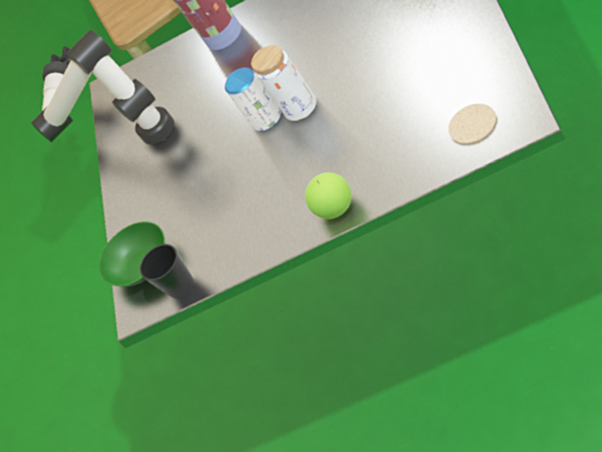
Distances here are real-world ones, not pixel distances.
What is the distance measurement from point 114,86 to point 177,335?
90.9 cm

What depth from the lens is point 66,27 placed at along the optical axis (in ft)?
14.074

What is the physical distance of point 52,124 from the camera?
2666 mm

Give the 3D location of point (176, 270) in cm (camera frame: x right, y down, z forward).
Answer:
(-22.5, 8.1, 227.5)

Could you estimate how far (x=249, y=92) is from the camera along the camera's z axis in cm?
241.3

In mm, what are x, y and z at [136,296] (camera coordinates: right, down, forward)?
(-311, 133, 2386)

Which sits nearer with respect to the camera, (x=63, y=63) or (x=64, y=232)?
(x=63, y=63)

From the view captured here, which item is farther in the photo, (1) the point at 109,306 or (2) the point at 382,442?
(1) the point at 109,306

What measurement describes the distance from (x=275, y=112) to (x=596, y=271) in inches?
32.77

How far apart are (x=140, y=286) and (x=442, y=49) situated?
2.399 feet

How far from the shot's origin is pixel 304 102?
243.3cm

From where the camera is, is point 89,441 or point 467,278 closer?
point 467,278

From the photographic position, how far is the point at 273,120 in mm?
2477

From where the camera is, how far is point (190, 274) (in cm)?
232.8

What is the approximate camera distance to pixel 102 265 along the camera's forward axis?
242.5 centimetres

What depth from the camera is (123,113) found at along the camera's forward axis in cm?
257.1

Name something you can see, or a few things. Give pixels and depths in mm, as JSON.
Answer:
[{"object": "jar", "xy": [283, 82], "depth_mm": 2382}, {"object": "can", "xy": [252, 99], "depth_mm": 2425}]

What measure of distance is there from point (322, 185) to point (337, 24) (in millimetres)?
492
